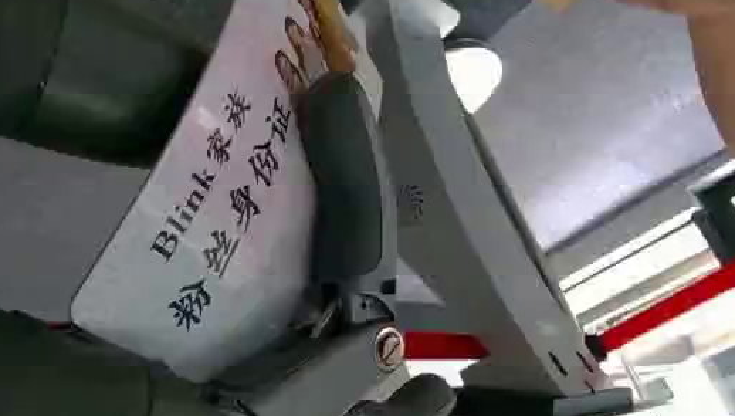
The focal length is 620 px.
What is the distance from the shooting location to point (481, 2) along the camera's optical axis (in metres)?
1.59

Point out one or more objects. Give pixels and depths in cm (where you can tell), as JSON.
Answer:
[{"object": "white card", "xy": [196, 223]}, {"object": "grey stand", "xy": [466, 259], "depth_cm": 115.5}]

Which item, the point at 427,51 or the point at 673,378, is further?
the point at 673,378

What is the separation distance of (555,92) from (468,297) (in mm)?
1172

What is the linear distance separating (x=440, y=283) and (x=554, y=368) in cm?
26.5

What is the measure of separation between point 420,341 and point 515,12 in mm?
1020

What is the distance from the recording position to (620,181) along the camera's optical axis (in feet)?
9.65

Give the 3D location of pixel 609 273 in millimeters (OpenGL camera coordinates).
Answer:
(1404, -383, -3604)

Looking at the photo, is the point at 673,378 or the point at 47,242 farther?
the point at 673,378

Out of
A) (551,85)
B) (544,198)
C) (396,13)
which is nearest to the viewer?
(396,13)

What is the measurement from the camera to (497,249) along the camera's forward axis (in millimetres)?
1210

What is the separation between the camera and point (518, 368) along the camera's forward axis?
105.0 centimetres

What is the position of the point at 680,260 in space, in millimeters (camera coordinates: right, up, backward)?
(1746, -297, -3474)

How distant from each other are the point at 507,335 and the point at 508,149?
134.2cm

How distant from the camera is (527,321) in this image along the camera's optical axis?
1.09 meters

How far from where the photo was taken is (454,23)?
157.7 cm

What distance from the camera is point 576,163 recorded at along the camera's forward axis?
262.0cm

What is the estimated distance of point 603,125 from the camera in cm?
240.0
